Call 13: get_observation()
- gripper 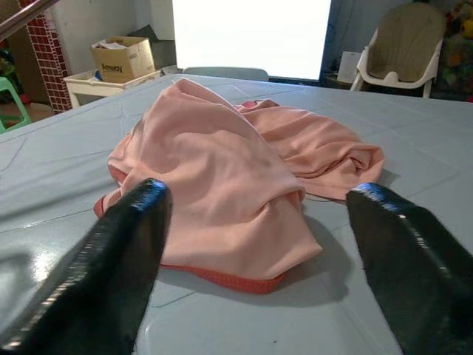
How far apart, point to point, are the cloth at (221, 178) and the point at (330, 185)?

12.1 cm

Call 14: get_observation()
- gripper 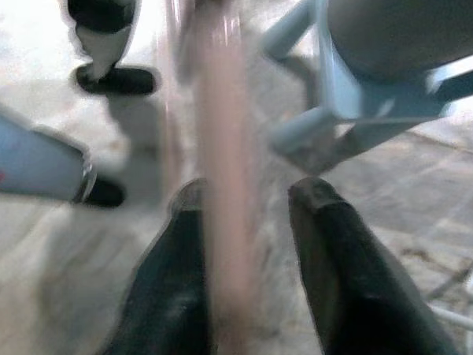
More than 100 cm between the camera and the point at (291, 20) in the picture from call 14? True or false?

false

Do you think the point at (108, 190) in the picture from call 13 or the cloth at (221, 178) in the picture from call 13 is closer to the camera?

the cloth at (221, 178) in the picture from call 13

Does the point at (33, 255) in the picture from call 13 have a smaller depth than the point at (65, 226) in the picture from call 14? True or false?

true

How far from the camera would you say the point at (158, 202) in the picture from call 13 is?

8.5 cm

